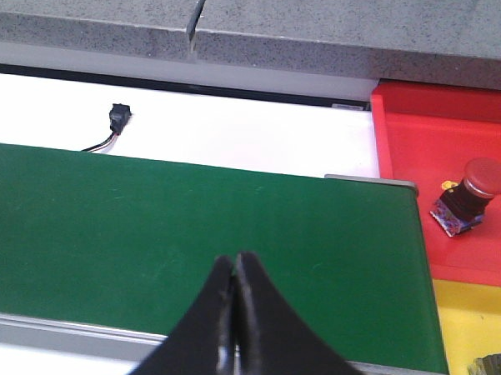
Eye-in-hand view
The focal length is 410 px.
Relative to the gripper's current aim, how far over and up or down is the yellow tray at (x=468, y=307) in cm? A rough figure will do.
Answer: Right: 19 cm and down: 16 cm
Would you say the red button is left or right of the gripper?
Answer: Right
How far does the arm still need to advance before the fingertips are even with the red button in cm? A rough figure will do.
Answer: 23 cm
